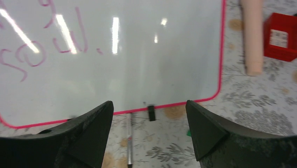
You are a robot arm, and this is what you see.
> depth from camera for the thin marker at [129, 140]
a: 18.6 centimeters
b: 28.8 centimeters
b
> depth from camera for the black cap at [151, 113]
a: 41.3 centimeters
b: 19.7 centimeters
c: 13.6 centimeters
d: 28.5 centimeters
d
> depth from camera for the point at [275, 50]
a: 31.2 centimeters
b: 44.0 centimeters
a
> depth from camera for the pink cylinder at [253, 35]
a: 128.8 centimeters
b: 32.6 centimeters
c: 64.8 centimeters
b
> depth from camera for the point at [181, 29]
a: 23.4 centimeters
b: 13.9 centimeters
a
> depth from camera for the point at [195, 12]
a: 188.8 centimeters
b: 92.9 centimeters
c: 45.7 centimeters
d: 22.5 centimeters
d
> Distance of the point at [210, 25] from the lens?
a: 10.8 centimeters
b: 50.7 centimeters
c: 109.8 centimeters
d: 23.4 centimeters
d
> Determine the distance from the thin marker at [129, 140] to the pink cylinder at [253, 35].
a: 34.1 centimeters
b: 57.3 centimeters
a
